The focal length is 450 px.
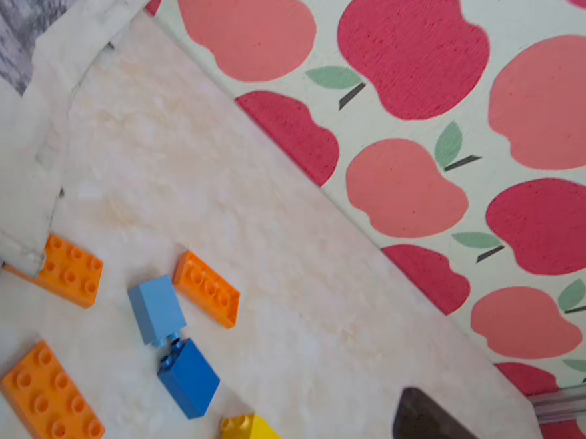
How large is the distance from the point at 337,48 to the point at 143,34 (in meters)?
0.238

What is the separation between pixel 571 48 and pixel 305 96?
288mm

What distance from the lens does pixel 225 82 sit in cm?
58.7

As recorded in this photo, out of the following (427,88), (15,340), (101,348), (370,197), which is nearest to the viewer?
(15,340)

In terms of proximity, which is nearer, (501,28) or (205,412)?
(205,412)

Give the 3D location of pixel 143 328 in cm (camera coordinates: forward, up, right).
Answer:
(32.1, -7.4, -10.9)

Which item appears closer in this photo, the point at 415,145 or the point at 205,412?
the point at 205,412

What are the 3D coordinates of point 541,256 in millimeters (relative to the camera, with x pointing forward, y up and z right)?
(790, -41, 348)

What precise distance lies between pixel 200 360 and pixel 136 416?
0.060 m

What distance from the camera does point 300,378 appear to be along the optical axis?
456 millimetres

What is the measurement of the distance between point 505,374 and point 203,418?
0.789 metres

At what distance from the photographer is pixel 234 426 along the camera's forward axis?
34.6 centimetres

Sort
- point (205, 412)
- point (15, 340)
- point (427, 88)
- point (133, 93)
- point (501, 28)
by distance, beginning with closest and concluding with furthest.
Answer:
1. point (15, 340)
2. point (205, 412)
3. point (133, 93)
4. point (501, 28)
5. point (427, 88)

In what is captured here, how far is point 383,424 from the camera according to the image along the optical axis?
1.783 feet

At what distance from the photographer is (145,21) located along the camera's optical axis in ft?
1.546

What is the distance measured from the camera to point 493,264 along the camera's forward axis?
0.808 metres

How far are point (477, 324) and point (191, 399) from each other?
2.275 ft

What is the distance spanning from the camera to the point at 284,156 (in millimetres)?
614

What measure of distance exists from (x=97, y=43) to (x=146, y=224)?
0.162 meters

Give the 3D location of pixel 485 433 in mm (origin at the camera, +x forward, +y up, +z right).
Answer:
(750, -267, 246)

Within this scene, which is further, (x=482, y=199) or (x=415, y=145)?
(x=482, y=199)

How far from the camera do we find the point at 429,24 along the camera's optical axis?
1.788 ft

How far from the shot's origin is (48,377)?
0.246 meters
